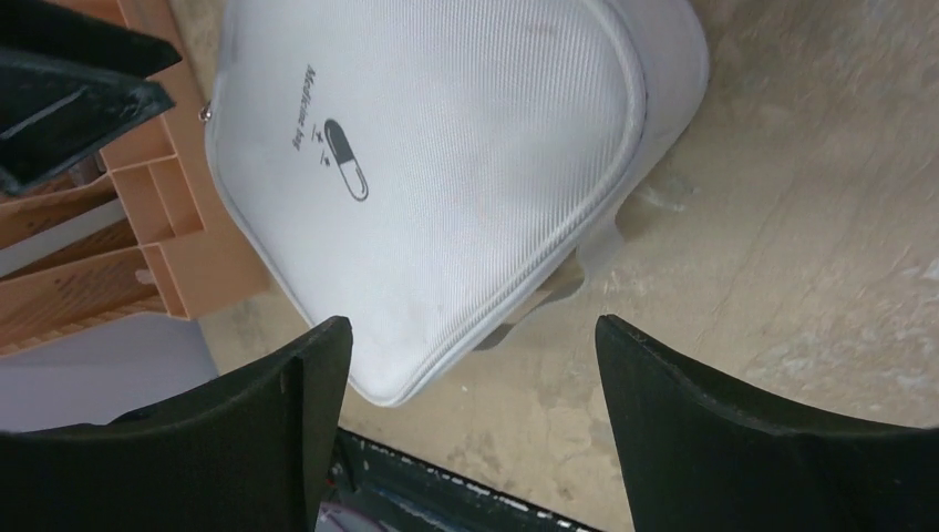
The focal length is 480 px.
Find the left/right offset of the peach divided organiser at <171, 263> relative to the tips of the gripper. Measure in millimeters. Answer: 305 mm to the left
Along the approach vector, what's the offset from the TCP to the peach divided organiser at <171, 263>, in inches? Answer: 8.8 in
